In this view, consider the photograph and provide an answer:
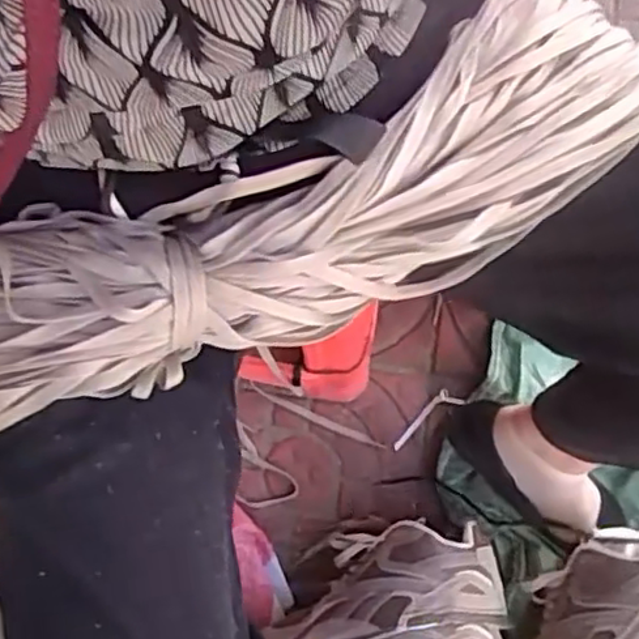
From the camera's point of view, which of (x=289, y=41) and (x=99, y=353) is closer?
(x=289, y=41)

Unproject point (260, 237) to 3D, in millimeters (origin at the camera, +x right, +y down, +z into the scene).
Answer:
(-29, -40, 377)

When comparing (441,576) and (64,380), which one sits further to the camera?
(441,576)

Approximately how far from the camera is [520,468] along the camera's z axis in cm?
74.5

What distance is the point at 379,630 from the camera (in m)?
0.68

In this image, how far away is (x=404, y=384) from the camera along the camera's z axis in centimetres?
86.3

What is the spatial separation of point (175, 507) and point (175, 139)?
0.607 feet

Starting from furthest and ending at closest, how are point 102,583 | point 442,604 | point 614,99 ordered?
1. point 442,604
2. point 614,99
3. point 102,583

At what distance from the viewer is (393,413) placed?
85.8 centimetres

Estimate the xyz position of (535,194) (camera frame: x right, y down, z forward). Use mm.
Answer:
(111, -65, 406)

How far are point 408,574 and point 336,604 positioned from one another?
0.07m

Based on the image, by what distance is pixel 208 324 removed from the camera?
381 mm

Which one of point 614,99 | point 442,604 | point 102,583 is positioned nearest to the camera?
point 102,583

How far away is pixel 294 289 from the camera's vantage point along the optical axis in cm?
39.1

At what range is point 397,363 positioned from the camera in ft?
2.84

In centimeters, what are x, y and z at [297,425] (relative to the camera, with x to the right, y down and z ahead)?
(-2.4, 11.5, 84.9)

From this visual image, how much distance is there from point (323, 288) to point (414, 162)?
0.257ft

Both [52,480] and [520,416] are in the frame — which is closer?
[52,480]

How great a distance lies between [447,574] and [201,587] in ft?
1.16

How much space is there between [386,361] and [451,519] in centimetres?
18.1

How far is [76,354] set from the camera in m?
0.37

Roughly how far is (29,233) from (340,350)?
35.8 cm

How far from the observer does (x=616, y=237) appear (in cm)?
45.1
